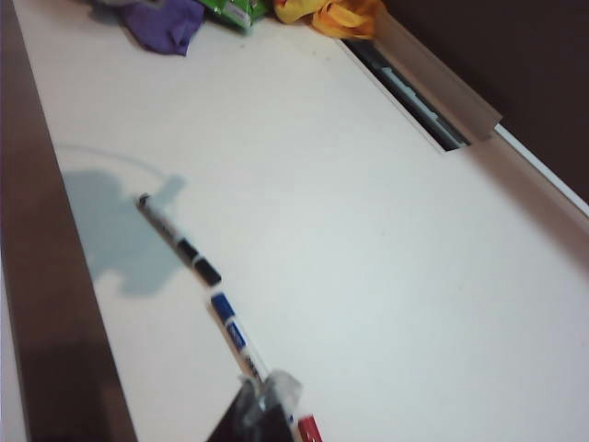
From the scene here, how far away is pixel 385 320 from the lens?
0.485 m

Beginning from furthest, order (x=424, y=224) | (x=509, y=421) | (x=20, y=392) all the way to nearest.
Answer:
(x=424, y=224) > (x=509, y=421) > (x=20, y=392)

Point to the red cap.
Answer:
[309, 429]

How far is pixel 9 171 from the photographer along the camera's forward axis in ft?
1.671

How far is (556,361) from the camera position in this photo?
19.50 inches

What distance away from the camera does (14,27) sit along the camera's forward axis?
0.684m

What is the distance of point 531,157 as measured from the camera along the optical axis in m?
0.751

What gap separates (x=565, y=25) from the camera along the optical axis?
0.603 metres

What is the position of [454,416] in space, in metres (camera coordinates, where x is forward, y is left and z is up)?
(0.431, -0.158, -0.202)

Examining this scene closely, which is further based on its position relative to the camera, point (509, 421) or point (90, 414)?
point (509, 421)

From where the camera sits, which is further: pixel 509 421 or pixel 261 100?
pixel 261 100

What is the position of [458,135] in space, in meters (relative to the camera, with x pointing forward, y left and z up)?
(0.746, -0.282, 0.149)

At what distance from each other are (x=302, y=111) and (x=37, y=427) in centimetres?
54.6

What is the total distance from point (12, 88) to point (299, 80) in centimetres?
44.3

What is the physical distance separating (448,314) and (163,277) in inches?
13.27

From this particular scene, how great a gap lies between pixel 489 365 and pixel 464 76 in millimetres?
531

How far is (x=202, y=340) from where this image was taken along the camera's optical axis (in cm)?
42.8

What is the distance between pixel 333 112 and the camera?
71.5 centimetres
